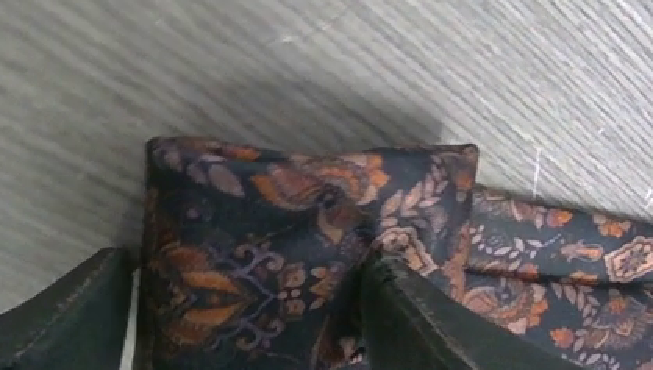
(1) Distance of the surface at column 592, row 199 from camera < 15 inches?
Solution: yes
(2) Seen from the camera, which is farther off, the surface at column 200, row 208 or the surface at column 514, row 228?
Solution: the surface at column 514, row 228
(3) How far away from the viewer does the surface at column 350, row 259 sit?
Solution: 5.4 inches
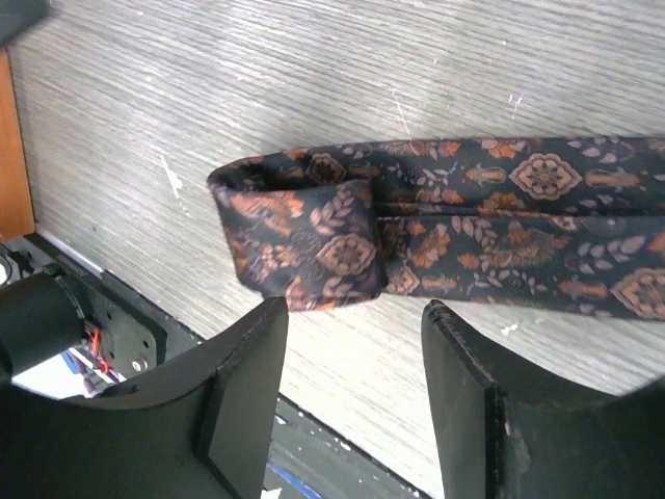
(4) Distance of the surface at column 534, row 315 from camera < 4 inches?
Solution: no
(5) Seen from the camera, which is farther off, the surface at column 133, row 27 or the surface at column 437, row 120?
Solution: the surface at column 133, row 27
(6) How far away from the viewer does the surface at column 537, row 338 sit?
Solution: 6.5 inches
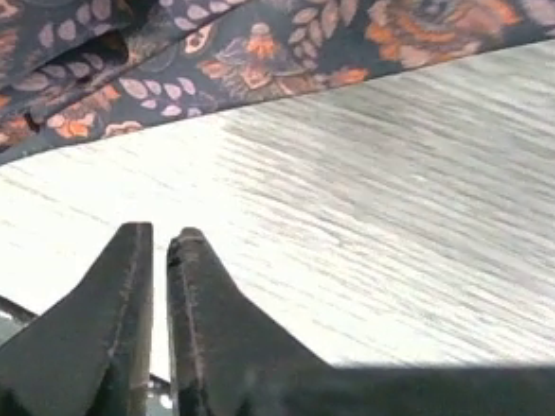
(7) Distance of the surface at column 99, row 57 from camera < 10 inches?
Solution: yes
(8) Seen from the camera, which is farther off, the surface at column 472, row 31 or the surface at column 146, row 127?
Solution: the surface at column 146, row 127
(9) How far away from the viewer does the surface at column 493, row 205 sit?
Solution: 6.9 inches
